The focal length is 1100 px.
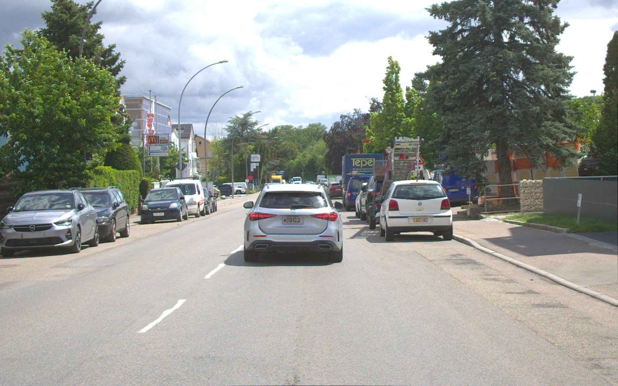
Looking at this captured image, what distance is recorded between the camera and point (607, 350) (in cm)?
992

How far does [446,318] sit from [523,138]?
2873 centimetres

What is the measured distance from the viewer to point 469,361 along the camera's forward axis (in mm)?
9477

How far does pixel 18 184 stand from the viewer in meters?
43.4

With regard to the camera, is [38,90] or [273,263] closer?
[273,263]

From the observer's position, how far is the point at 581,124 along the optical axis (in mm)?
42381

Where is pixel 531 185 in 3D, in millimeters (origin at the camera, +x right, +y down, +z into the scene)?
(7490, -131, 36826)

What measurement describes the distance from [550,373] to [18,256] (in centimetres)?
1789

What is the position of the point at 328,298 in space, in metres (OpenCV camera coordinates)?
(0.28, 1.44, 14.61)

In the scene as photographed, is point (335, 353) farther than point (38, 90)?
No

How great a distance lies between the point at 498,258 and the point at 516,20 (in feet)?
70.2

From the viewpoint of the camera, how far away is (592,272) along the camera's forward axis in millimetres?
17236

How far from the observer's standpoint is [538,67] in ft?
133

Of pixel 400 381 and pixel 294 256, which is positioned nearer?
pixel 400 381

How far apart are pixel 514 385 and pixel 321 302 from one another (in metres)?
6.01

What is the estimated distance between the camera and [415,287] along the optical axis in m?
15.9

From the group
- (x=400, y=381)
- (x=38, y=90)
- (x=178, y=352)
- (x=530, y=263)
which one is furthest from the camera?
(x=38, y=90)

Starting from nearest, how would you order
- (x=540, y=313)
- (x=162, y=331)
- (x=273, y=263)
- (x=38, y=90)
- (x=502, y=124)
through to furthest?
(x=162, y=331) < (x=540, y=313) < (x=273, y=263) < (x=38, y=90) < (x=502, y=124)

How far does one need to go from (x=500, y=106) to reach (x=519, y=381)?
3369 cm

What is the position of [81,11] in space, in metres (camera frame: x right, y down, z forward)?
(-11.47, -8.97, 56.10)

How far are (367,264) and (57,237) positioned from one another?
24.2 feet

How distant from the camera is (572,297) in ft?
47.4

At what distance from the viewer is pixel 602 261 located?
1892 centimetres
